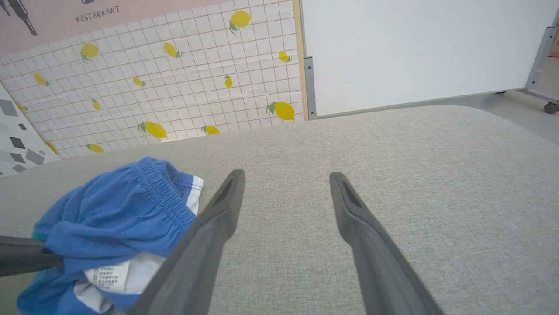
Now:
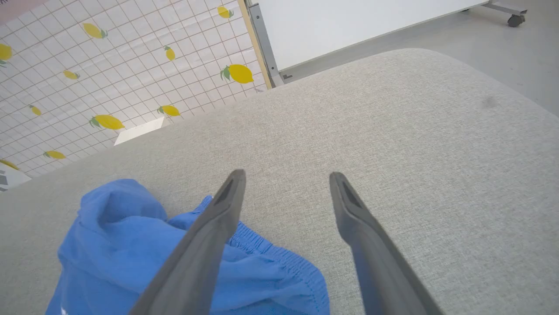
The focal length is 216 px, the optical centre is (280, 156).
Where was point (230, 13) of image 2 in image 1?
[289, 58]
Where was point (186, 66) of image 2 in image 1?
[238, 95]
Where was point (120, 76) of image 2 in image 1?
[179, 92]
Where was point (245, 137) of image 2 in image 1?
[303, 148]
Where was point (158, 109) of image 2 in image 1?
[202, 127]
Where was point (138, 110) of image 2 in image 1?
[184, 124]
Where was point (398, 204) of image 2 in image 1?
[472, 226]
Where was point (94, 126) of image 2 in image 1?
[141, 130]
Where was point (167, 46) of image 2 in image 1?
[227, 75]
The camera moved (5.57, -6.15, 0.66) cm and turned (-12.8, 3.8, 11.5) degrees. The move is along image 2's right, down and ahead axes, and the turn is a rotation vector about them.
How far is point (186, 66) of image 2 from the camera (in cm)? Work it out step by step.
In image 1: (238, 95)
Lens distortion: small
Corrected for the turn = (238, 95) rotated by (12.8, -3.8, -11.5) degrees = (201, 50)
Disparity in y = 50 - 66 = -16 px
Pixels from centre = 50 - 156 = -106 px
Depth = (focal length * move down - pixels from centre * move ahead) / disparity = (216 * (-6.15) - (-106) * 0.66) / (-16) = (-1328.4 - (-69.96)) / (-16) = -1258.44 / (-16) = 78.7 cm
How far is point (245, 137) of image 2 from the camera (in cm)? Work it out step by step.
In image 1: (303, 148)
Lens distortion: small
Corrected for the turn = (303, 148) rotated by (12.8, -3.8, -11.5) degrees = (282, 96)
Disparity in y = 96 - 137 = -41 px
Pixels from centre = 96 - 156 = -60 px
Depth = (focal length * move down - pixels from centre * move ahead) / disparity = (216 * (-6.15) - (-60) * 0.66) / (-41) = (-1328.4 - (-39.6)) / (-41) = -1288.8 / (-41) = 31.4 cm
